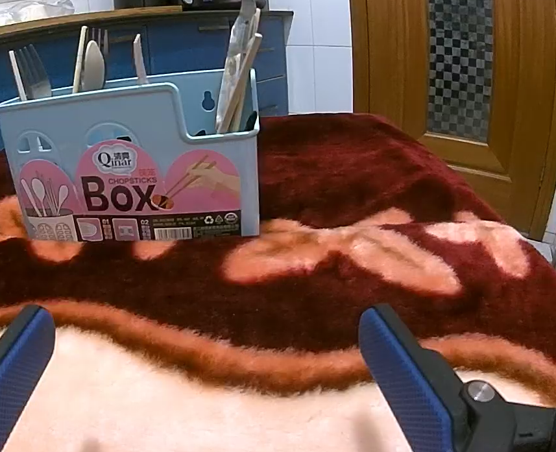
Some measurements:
how far apart the spot at pixel 81,397 and the spot at pixel 143,279
I need it in cm.
8.9
Tell me which of the spot at pixel 143,279 and the spot at pixel 442,62 is more distant from the lens.
spot at pixel 442,62
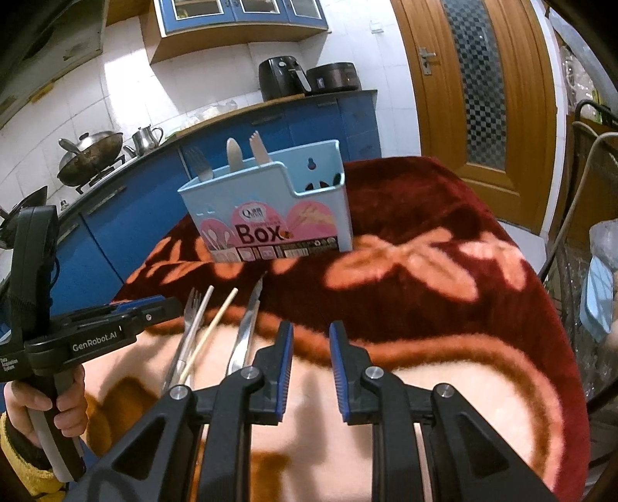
how far apart the spot at pixel 358,148 and the spot at pixel 207,295
I need it in cm.
132.7
Tell me which of the spot at pixel 158,180 and the spot at pixel 218,97 is more distant from the lens.
spot at pixel 218,97
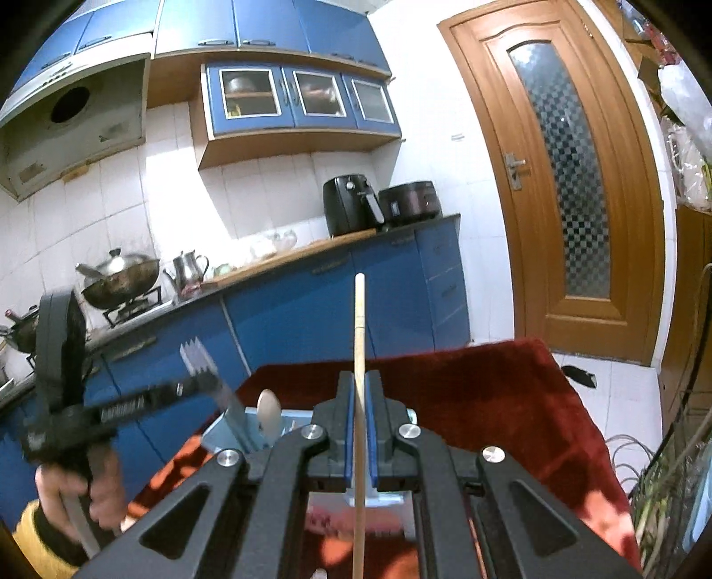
how far apart the spot at pixel 519,232 and the spot at pixel 381,99
I need it in cm.
107.5
Tell me which of the spot at pixel 490,209 and the spot at pixel 392,177 is more distant from the lens.
spot at pixel 392,177
